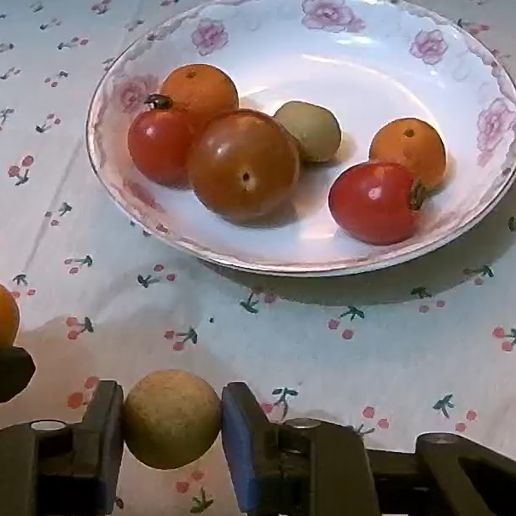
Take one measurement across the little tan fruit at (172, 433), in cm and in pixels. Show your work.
Physical size ≈ 2.2 cm
Endpoints: (172, 370), (172, 469)
Size in pixels = 469 - 370 = 99 px
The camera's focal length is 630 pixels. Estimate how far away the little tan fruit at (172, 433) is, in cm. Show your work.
Distance from the camera = focal length × physical size / size in pixels = 630 × 2.2 / 99 = 14.0 cm
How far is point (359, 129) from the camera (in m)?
0.270
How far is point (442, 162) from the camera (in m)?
0.226
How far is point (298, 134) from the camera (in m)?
0.247
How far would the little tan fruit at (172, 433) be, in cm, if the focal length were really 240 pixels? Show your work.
Distance from the camera = focal length × physical size / size in pixels = 240 × 2.2 / 99 = 5.3 cm
